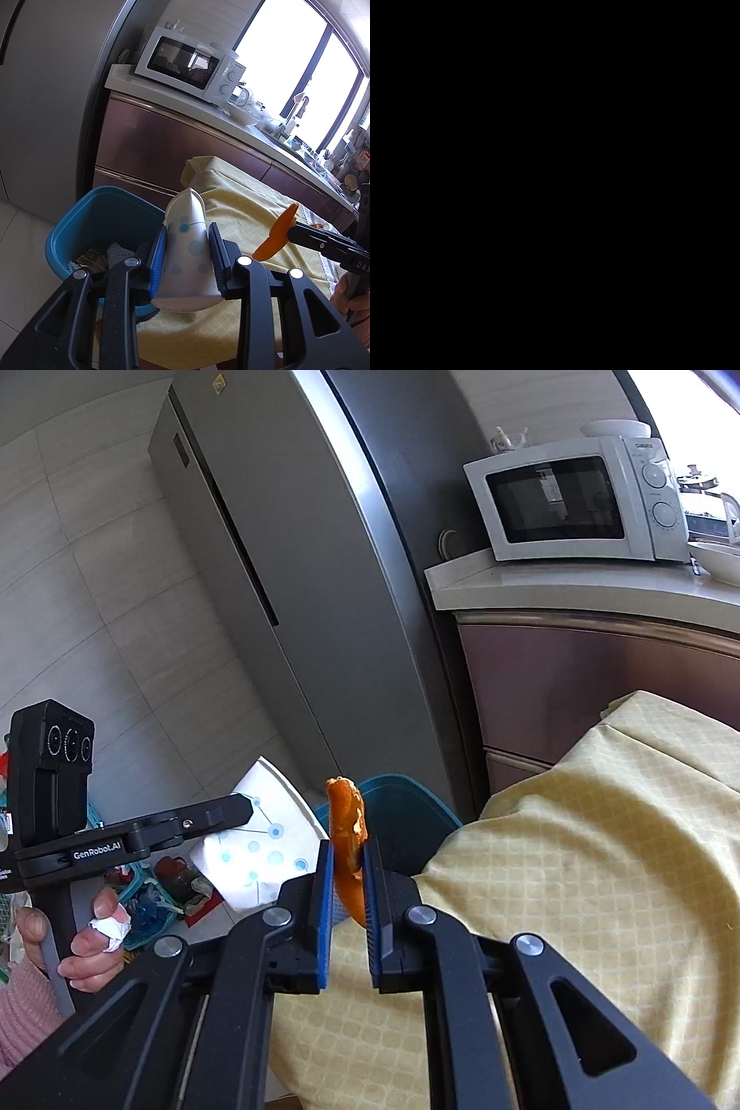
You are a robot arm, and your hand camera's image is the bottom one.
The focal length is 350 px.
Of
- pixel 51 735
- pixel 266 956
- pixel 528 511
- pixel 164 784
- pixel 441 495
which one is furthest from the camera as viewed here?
pixel 164 784

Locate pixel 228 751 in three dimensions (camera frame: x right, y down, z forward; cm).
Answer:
(-60.7, 4.2, 141.2)

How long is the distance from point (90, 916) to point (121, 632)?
4.219ft

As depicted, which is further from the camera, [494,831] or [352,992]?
[494,831]

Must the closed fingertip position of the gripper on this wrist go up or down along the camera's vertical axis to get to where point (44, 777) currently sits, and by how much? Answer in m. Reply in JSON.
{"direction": "up", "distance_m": 0.029}

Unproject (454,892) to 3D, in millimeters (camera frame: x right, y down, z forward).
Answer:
(56, 97, 204)

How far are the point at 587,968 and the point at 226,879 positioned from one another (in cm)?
21.4

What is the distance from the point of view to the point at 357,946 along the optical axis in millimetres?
192

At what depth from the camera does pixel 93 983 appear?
0.129m

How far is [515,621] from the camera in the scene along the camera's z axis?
0.550 m

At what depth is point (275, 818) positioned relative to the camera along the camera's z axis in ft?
0.664

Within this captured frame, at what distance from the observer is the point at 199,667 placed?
49.85 inches

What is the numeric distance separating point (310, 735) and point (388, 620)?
71.5 centimetres

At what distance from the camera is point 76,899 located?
0.140 metres

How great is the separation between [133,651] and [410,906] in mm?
1407

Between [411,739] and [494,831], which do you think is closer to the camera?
[494,831]

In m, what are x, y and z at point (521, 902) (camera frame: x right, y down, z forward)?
(0.094, 0.097, 0.182)

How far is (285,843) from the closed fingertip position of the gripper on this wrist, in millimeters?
85

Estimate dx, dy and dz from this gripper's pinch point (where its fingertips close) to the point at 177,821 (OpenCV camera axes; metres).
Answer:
(-0.096, -0.002, 0.039)

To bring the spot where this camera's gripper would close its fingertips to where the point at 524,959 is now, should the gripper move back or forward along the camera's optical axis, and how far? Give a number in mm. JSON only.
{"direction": "back", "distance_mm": 66}

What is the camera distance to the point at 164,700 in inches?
47.26

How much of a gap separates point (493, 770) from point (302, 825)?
699mm

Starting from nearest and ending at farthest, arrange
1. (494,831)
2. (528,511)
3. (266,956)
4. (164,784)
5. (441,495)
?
(266,956) < (494,831) < (528,511) < (441,495) < (164,784)

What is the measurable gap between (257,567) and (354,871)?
0.960 metres

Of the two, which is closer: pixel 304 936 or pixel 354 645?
pixel 304 936

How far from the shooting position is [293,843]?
0.656ft

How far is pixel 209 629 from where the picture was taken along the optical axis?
1255 mm
